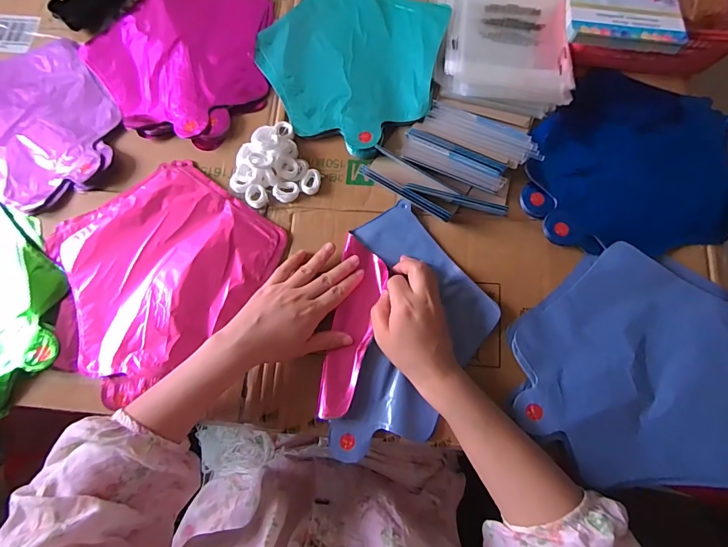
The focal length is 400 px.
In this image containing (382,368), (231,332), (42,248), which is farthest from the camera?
(42,248)

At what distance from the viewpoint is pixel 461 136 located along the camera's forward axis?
45.4 cm

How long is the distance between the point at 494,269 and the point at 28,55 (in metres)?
0.679

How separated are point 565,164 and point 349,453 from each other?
403 mm

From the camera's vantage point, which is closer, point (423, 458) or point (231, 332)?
point (231, 332)

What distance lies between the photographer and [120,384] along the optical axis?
1.404 feet

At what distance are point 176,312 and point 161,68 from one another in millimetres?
321

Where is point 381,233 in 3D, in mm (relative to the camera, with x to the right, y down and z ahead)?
(20, -46, 453)

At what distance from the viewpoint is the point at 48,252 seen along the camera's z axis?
1.527 feet

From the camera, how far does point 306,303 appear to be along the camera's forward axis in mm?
406

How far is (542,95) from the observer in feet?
1.517

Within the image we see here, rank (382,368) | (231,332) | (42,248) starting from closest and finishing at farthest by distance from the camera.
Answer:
(231,332)
(382,368)
(42,248)

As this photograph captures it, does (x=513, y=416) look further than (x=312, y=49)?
No

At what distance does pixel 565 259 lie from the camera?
444 mm

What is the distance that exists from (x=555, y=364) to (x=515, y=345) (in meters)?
0.042

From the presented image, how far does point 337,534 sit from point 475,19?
23.80 inches

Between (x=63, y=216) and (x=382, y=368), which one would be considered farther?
(x=63, y=216)

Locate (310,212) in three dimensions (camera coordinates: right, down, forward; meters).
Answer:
(-0.062, -0.072, 0.468)

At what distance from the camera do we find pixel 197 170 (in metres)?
0.482

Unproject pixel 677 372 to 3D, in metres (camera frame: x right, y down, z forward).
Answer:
(0.323, 0.102, 0.409)

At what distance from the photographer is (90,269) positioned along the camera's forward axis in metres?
0.457

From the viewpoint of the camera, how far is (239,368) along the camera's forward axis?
1.236ft

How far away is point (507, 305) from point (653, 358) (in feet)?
0.504
